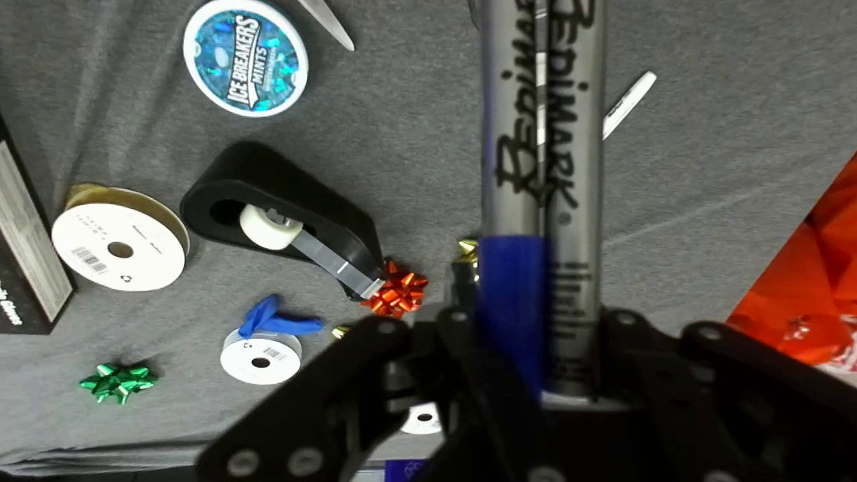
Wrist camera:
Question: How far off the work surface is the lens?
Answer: Approx. 34.5 cm

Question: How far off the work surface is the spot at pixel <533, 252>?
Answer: Approx. 25.3 cm

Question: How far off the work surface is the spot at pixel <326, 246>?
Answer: Approx. 5.3 cm

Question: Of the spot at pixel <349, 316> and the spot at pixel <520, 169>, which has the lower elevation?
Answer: The spot at pixel <349, 316>

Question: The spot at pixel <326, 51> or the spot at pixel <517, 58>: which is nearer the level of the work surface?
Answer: The spot at pixel <326, 51>

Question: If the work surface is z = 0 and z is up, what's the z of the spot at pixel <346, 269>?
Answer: Approx. 6.3 cm

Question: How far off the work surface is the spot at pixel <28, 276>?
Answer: Approx. 4.2 cm

